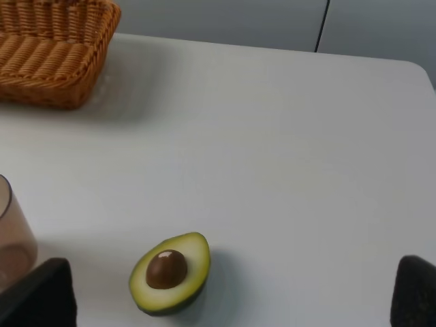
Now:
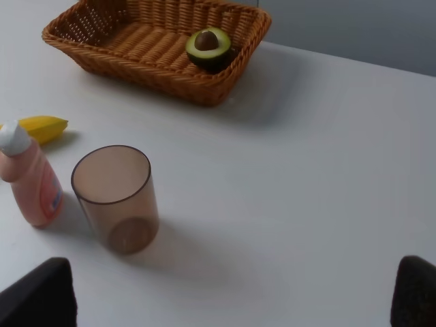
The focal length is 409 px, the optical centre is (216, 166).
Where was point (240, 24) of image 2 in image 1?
[89, 18]
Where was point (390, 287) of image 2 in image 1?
[276, 249]
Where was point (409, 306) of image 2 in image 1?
on the gripper
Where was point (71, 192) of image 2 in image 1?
out of view
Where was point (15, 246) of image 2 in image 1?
out of view
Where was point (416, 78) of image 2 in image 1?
[268, 53]
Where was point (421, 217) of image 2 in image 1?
[292, 179]
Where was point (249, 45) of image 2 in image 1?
[102, 38]
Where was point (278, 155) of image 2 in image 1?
[154, 147]
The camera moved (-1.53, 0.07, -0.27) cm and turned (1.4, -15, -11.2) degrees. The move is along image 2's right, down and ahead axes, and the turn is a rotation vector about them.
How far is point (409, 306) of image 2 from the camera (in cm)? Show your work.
In image 1: it moves with the camera, so can't triangulate
Depth by eye ≈ 10.9 cm
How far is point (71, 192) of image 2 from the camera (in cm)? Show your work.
In image 1: out of view, so can't triangulate
Depth by eye ≈ 46.9 cm
